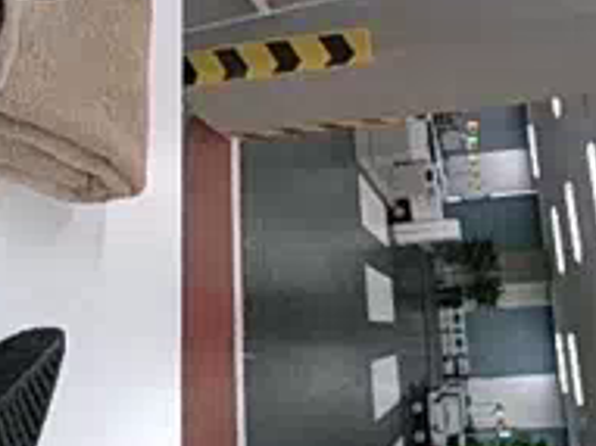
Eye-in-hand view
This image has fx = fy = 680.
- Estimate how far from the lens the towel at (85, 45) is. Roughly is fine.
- Its depth is about 0.4 m.
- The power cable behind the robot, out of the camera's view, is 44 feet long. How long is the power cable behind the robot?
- 44 feet
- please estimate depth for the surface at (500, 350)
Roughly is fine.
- It's roughly 13.2 m from the lens.
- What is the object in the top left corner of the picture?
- It is a folded tan towel or similar cloth.
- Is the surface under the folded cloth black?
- No, it is white.
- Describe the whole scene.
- A folded tan cloth lies on a white surface at the left, with a black ridged object below it. Beyond the surface is a large indoor space, seen sideways, with a grey floor, a reddish strip, equipment and plants, and rows of ceiling lights. A yellow and black chevron strip runs along a grey structure near the top.
